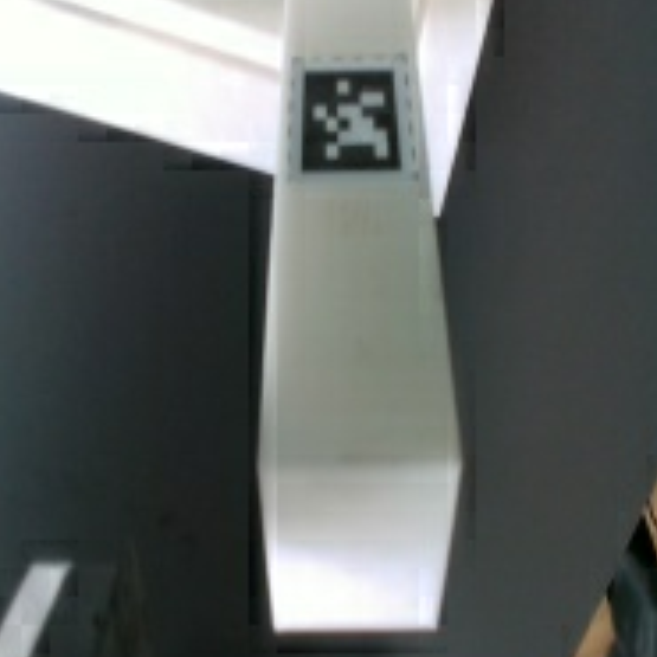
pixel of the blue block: Not in the image
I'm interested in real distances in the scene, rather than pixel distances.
distance between the spot at pixel [506, 118] and the spot at pixel [246, 364]: 13.1 cm
camera range to the spot at pixel [97, 328]: 25.6 cm
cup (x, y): Not in this picture
can see the white tagged block: Y
